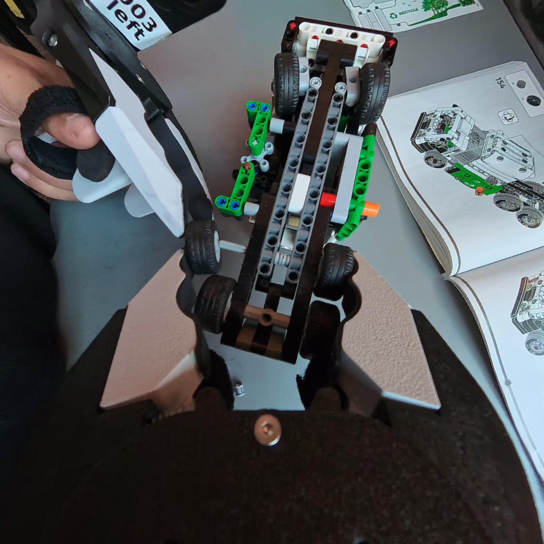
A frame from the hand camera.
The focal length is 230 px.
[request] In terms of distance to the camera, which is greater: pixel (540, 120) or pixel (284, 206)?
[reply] pixel (540, 120)
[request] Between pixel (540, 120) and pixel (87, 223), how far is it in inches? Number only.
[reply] 18.0
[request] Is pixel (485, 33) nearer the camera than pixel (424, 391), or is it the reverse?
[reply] pixel (424, 391)
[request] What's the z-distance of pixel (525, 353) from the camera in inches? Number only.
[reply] 7.2
